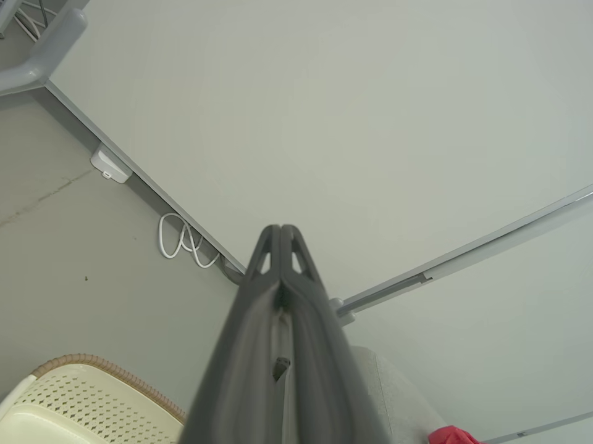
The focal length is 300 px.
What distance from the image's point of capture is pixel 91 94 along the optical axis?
0.640 metres

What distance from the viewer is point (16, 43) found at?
2.257 feet

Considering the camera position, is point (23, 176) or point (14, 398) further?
point (23, 176)

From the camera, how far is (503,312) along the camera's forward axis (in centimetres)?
98.5

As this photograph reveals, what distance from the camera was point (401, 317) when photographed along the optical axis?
101.0 cm

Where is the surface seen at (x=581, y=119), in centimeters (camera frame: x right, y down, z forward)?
(63.1, -22.7, 65.0)

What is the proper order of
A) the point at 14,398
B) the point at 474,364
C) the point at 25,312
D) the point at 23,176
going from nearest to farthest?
1. the point at 14,398
2. the point at 25,312
3. the point at 23,176
4. the point at 474,364

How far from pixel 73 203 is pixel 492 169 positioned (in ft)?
3.125

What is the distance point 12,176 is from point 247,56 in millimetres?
509

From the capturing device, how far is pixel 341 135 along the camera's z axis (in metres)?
0.682

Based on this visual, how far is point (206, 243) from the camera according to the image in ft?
3.068

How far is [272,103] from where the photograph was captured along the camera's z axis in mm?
646

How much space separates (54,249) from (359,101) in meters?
0.672

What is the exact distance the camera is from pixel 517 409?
4.297ft

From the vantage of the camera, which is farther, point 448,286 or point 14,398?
point 448,286

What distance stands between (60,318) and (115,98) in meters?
0.464

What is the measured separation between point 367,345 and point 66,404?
0.914 metres

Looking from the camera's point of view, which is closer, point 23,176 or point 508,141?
point 23,176

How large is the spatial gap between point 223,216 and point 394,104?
49.6cm

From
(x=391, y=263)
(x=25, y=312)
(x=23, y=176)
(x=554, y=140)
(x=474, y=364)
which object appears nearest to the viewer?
(x=25, y=312)

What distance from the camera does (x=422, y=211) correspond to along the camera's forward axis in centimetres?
78.6

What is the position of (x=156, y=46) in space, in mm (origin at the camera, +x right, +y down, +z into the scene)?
(-284, -358, 588)

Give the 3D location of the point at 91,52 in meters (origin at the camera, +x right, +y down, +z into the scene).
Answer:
(-0.429, -0.355, 0.595)
